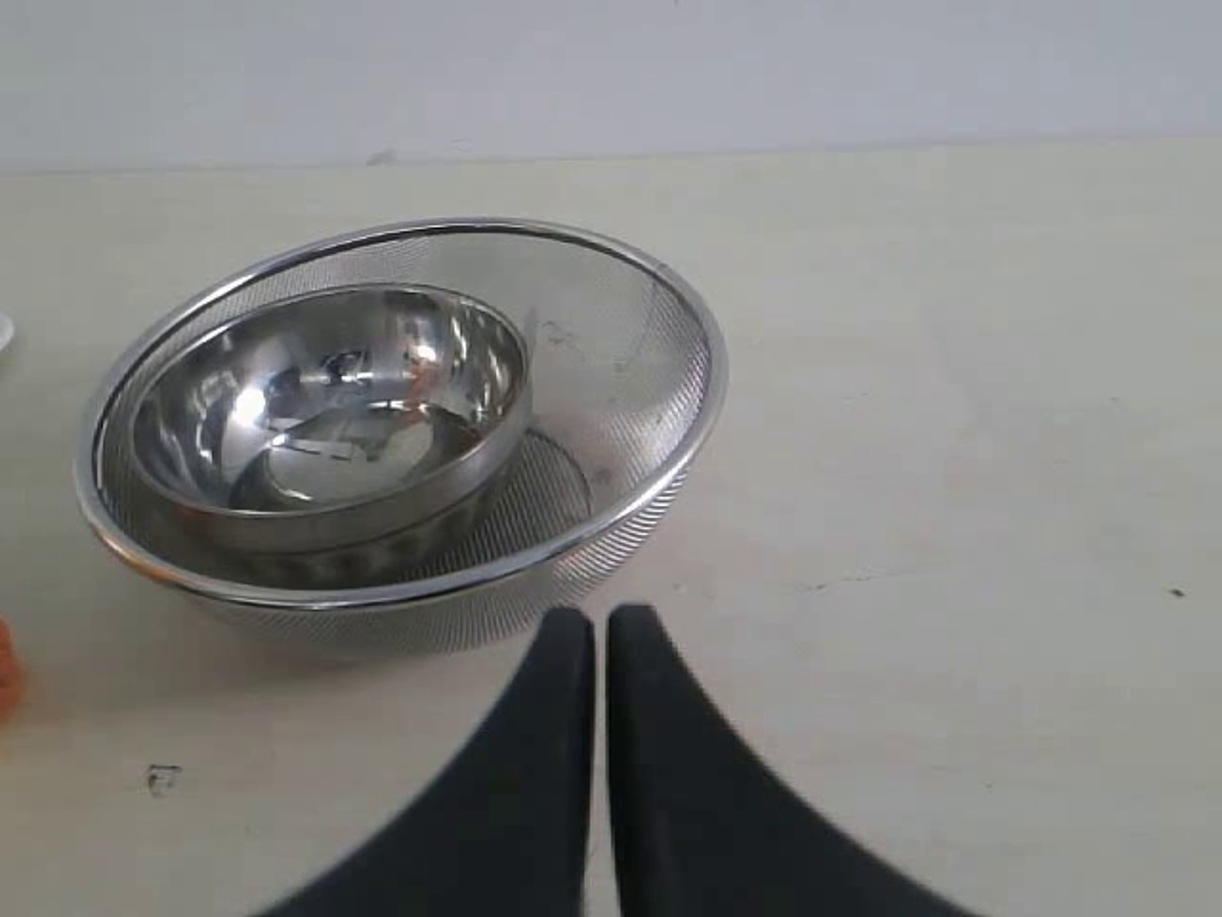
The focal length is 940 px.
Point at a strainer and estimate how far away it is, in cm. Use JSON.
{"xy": [631, 383], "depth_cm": 34.7}
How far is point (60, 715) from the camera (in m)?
0.283
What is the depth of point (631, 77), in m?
0.567
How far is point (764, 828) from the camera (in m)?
0.070
